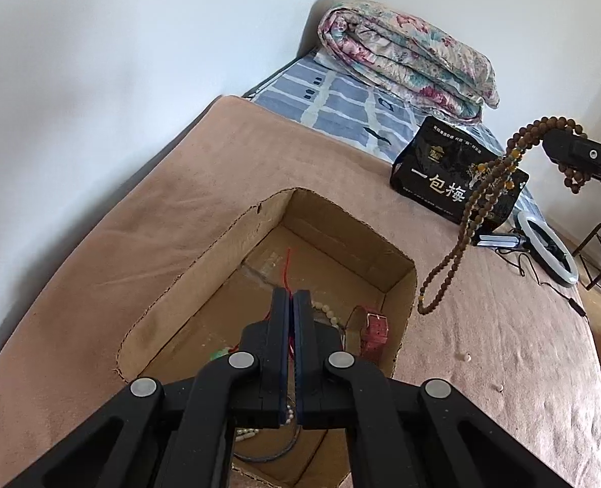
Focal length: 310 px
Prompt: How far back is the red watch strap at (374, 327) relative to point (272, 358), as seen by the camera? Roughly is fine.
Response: 168 mm

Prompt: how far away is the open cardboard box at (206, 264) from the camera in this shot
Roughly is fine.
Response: 242 mm

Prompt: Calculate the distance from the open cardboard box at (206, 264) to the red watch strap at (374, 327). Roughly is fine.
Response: 148 mm

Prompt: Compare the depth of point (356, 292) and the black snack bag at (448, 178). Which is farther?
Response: The black snack bag at (448, 178)

